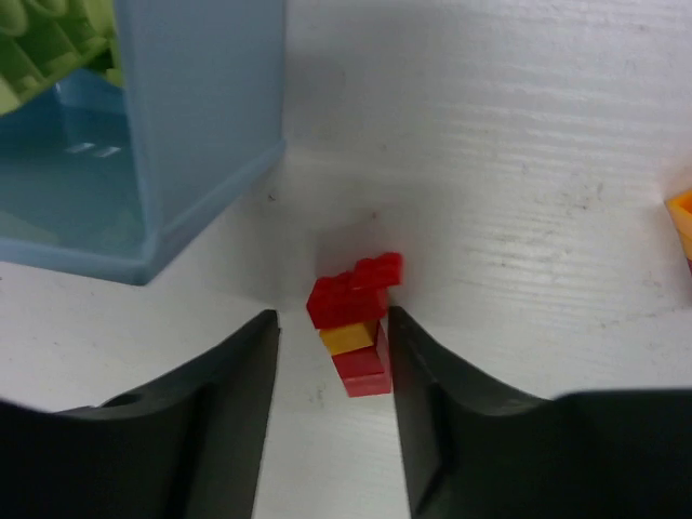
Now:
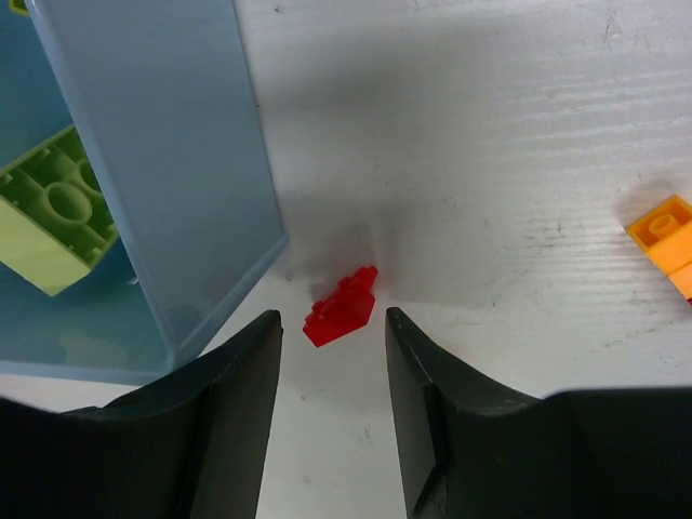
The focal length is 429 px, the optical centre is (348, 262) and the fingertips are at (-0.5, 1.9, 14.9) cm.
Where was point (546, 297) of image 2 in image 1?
[561, 265]
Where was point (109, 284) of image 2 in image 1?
[45, 145]
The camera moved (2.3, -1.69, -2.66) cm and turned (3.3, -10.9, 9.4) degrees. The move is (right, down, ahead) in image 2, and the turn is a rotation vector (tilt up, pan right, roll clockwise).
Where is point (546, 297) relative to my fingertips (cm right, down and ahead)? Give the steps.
In image 1: (561, 265)
Lens distortion: small
Without the rotation = (561, 265) rotated by (-3.3, 10.9, -9.4) degrees = (674, 245)
Parallax in x = 674 − 546 = 128 px
Pixels from centre = 674 − 348 = 326 px
Depth = (focal length × move right − pixels from centre × move ahead) ÷ parallax = (429 × 2.3 − 326 × (-2.66)) ÷ 128 = (986.7 − (-867.16)) ÷ 128 = 1853.86 ÷ 128 = 14.5 cm
Right of the camera = (x − centre x) × depth ÷ focal length = (546 − 348) × 14.5 ÷ 429 = 6.7 cm
Down from the camera = (y − centre y) × depth ÷ focal length = (297 − 262) × 14.5 ÷ 429 = 1.2 cm
Offset = (right, down, depth) − fingertips = (6.7, 1.2, 14.5) − (-0.5, 1.9, 14.9) = (7.2, -0.7, -0.4) cm
Between the fingers? no
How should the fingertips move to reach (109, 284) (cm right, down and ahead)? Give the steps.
In image 1: (45, 145)
Lens distortion: small
Without the rotation = (45, 145) rotated by (-3.3, 10.9, -9.4) degrees = (145, 221)
Parallax in y = 221 − 284 = -63 px
Pixels from centre = 221 − 262 = -41 px
Depth = (focal length × move down − pixels from centre × move ahead) ÷ parallax = (429 × (-1.69) − (-41) × (-2.66)) ÷ (-63) = (-725.01 − 109.06) ÷ (-63) = -834.07 ÷ (-63) = 13.2 cm
Right of the camera = (x − centre x) × depth ÷ focal length = (109 − 348) × 13.2 ÷ 429 = -7.4 cm
Down from the camera = (y − centre y) × depth ÷ focal length = (284 − 262) × 13.2 ÷ 429 = 0.7 cm
Offset = (right, down, depth) − fingertips = (-7.4, 0.7, 13.2) − (-0.5, 1.9, 14.9) = (-6.9, -1.2, -1.7) cm
Between the fingers? no
